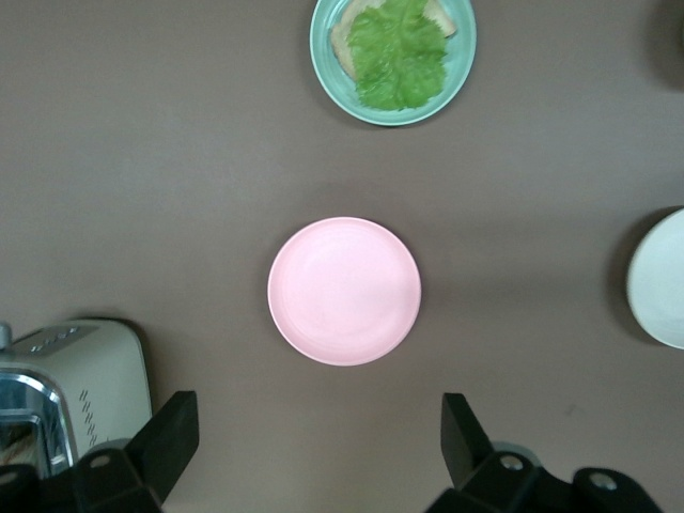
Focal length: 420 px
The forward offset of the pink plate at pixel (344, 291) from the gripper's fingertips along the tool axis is 15.5 inches.
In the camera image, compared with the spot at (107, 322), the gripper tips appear lower.
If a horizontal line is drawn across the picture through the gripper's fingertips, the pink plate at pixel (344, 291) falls above it.
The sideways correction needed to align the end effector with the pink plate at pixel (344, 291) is 0.3 inches right.
